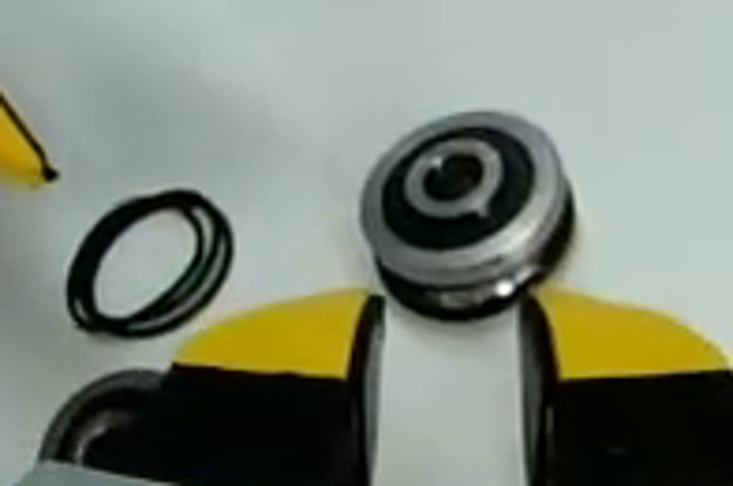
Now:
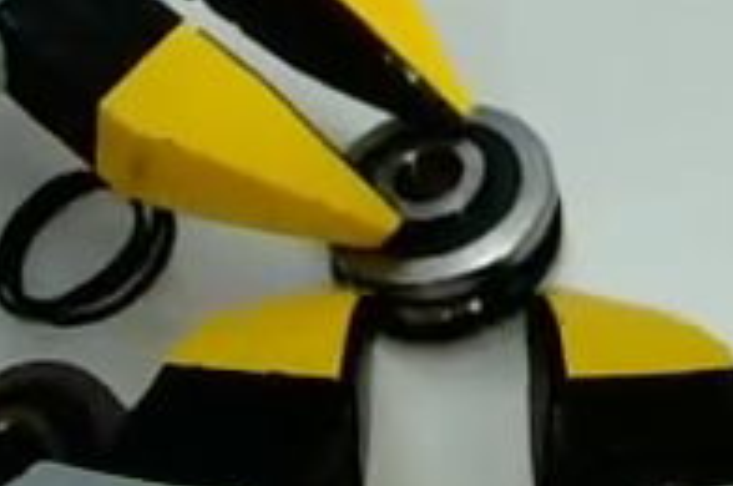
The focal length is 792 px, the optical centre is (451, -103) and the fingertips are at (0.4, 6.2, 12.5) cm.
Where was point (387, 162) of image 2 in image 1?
[416, 167]
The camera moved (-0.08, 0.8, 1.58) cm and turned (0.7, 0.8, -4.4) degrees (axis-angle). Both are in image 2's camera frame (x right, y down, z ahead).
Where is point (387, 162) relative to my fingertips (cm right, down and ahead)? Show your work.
Match in image 1: (416, 167)
Lens distortion: too large to triangulate
Depth ≈ 13.3 cm
Right of the camera ≈ -1.1 cm
Down from the camera ≈ 4.6 cm
From the fingertips = (right, down, depth) - fingertips = (-1.1, 4.6, 13.3) - (0.4, 6.2, 12.5) = (-1.5, -1.6, 0.8) cm
Between the fingers? maybe
